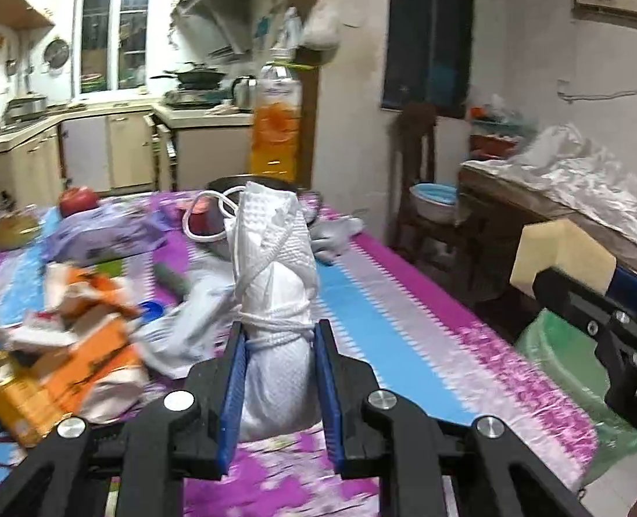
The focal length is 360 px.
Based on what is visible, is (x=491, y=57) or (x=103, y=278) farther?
(x=491, y=57)

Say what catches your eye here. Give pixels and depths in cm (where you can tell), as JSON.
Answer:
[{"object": "dark window", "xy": [432, 4]}, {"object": "table", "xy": [396, 307], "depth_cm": 43.2}, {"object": "bottle", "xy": [276, 121], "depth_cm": 57.2}]

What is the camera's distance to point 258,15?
5.822 ft

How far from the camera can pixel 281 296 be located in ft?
0.353

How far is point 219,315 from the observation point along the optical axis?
0.319 m

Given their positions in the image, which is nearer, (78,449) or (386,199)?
(78,449)

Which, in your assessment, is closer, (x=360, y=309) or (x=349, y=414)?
(x=349, y=414)

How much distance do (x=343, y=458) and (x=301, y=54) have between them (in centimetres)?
158.7

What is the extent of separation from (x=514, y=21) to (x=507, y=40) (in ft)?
0.523

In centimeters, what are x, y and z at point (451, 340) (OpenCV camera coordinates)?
(15.6, 9.5, 38.6)

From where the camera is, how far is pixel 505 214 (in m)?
0.900

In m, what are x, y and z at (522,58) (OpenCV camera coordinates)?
(1.351, -1.248, 1.742)

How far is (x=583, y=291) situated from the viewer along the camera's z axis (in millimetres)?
112

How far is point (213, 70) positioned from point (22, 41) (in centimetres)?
205.9

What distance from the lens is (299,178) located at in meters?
1.627

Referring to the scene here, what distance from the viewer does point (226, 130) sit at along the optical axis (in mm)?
1568

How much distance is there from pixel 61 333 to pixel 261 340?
23.5 centimetres

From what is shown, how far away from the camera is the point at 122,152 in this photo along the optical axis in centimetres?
256.0
